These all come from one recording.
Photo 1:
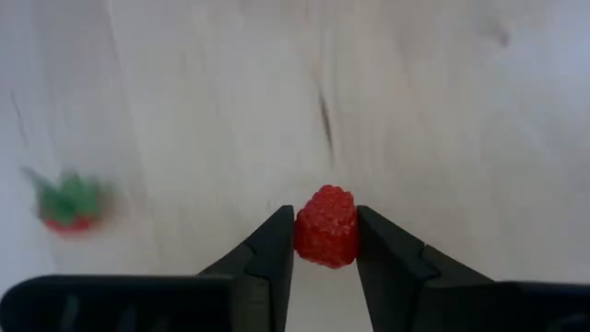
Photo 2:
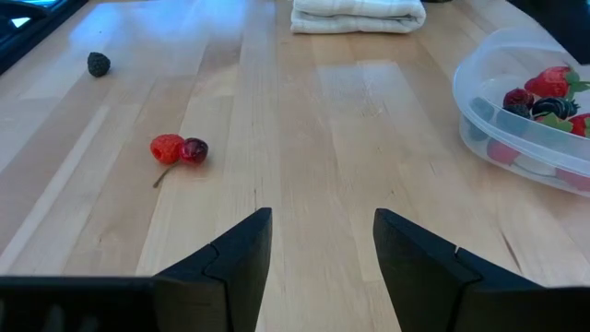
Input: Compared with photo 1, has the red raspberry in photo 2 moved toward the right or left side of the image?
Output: left
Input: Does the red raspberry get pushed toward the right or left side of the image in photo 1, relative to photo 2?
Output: right
